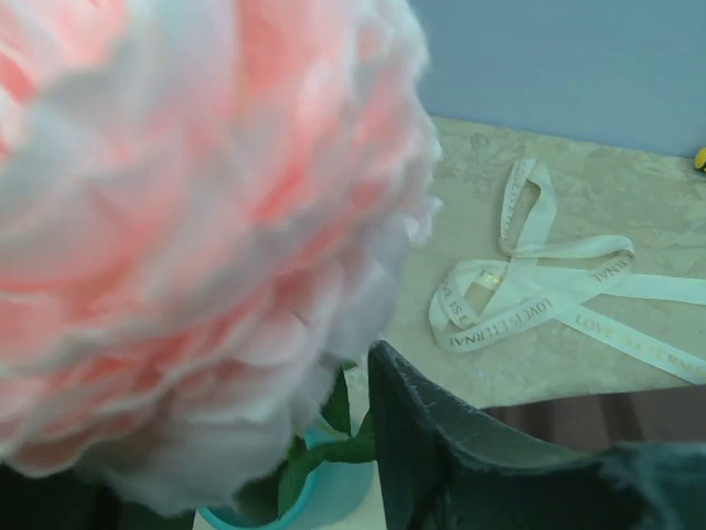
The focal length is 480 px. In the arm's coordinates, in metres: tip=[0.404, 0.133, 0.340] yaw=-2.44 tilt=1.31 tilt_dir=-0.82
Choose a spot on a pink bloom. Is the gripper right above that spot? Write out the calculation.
Pink bloom: pixel (140, 209)
Spot straight below the gripper: (293, 345)
Offset right in the picture ≈ 0.002 m
Offset up in the picture ≈ -0.011 m (measured parallel to the ground, though from here the point appears above the landing spot)
Picture right, in the arm's axes = (cos(yaw), sin(yaw)) = (cos(-2.44), sin(-2.44)) = (-0.764, -0.645)
Picture up, in the arm's axes = (-sin(yaw), cos(yaw)) = (0.645, -0.764)
Move = offset right × picture right + offset up × picture up = 0.002 × (-0.764, -0.645) + (-0.011) × (0.645, -0.764) = (-0.009, 0.007) m
New position = tip + move = (0.404, 0.133) + (-0.009, 0.007) = (0.395, 0.140) m
Length of the move = √((-0.009)² + 0.007²) = 0.011 m
Lined up (within 0.02 m)? 0.011 < 0.02, so yes
